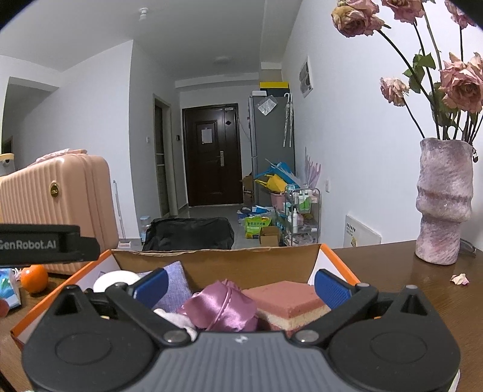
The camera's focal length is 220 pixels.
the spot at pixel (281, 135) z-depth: 108.3 inches
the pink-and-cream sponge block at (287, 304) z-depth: 7.4 inches
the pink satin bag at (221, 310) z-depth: 7.0 inches
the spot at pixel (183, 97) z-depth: 165.4 inches
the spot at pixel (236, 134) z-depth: 175.6 inches
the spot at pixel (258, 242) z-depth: 98.2 inches
